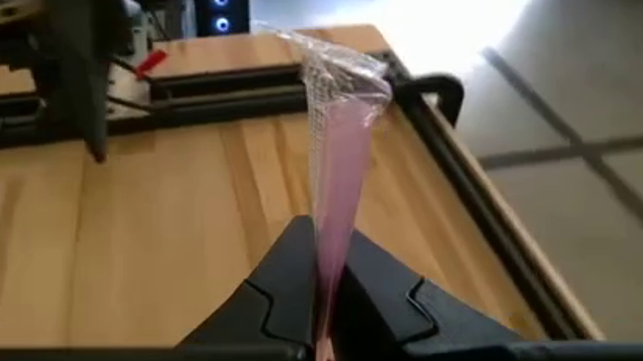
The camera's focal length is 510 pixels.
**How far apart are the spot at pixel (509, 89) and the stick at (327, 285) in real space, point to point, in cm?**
Roughly 229.6 cm.

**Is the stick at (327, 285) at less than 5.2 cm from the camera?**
No

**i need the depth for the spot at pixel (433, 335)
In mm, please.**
About 63 mm.

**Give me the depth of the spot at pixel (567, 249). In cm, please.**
157.9 cm or so.

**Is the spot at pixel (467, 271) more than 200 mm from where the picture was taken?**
Yes

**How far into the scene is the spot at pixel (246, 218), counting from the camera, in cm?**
The depth is 45.7 cm.

